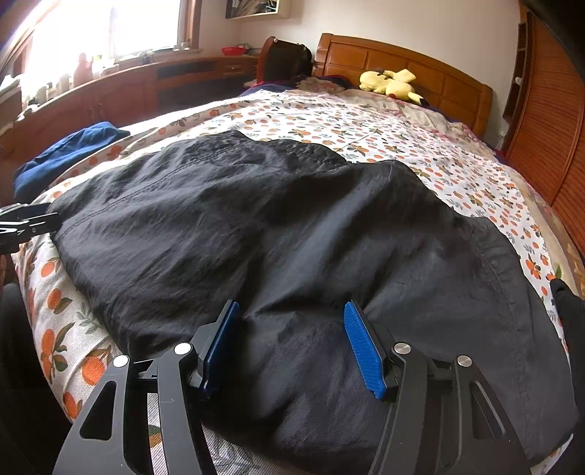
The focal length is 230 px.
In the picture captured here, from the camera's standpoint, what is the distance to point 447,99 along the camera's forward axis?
1124 mm

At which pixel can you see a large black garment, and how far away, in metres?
(277, 227), 0.161 metres

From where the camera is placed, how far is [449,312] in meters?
0.129

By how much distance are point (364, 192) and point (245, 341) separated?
0.156 metres

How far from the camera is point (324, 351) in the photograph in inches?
4.26

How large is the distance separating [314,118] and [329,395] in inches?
25.64

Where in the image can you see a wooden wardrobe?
(548,128)

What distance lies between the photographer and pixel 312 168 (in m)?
0.261

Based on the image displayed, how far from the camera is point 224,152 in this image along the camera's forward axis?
0.851ft

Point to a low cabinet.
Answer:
(121, 95)

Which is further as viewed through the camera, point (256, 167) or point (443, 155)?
point (443, 155)

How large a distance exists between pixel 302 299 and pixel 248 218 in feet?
0.226

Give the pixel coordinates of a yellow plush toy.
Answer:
[391, 84]

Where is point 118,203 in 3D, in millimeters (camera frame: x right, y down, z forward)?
(-168, -44, 164)

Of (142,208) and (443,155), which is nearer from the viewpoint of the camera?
(142,208)

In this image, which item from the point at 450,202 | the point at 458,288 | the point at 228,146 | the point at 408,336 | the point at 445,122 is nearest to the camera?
the point at 408,336

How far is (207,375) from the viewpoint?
67mm

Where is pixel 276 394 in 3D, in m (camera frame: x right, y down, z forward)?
(-0.008, 0.071, 0.094)

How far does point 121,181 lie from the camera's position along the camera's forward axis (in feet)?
0.643

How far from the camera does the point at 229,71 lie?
125.6 cm

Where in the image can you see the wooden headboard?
(413,61)

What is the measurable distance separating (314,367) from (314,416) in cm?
2.6
